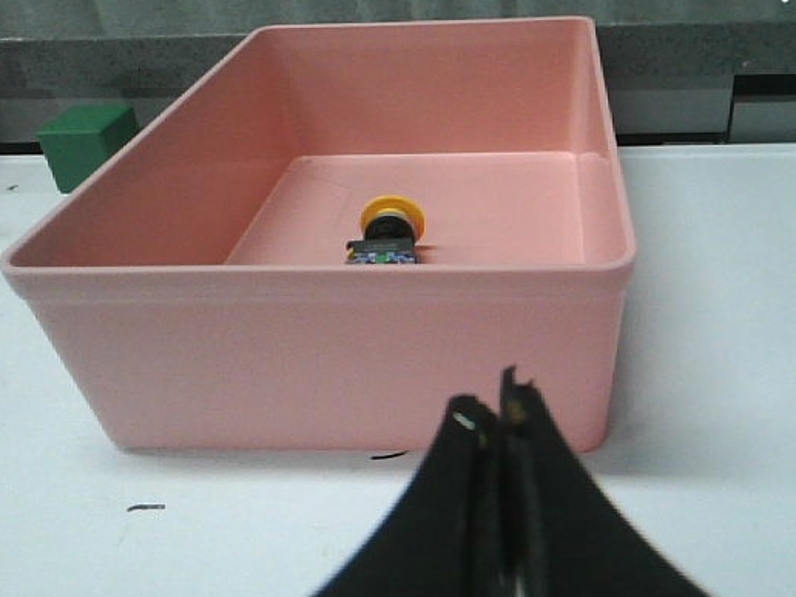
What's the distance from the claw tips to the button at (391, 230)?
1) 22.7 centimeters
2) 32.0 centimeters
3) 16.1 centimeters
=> 2) 32.0 centimeters
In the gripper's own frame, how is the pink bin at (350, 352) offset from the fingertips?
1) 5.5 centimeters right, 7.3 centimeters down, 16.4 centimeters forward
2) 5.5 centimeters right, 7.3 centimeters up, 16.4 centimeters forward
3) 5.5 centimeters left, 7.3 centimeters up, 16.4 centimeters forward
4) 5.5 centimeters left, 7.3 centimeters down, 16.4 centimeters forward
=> 4) 5.5 centimeters left, 7.3 centimeters down, 16.4 centimeters forward
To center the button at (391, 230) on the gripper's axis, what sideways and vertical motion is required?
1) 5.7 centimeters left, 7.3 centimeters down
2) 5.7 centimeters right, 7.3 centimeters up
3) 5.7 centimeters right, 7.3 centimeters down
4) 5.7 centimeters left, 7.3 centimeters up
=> 1) 5.7 centimeters left, 7.3 centimeters down
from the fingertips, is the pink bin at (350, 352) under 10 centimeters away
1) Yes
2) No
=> 2) No
